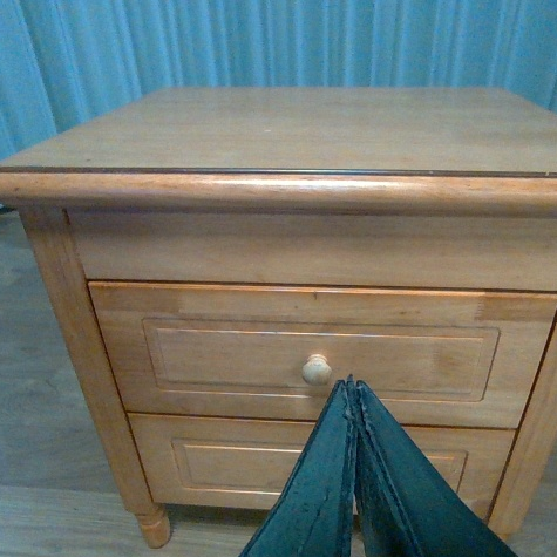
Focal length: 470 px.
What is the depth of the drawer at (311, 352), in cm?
40.5
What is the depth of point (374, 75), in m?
1.236
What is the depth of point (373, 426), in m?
0.083
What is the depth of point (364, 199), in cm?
31.2
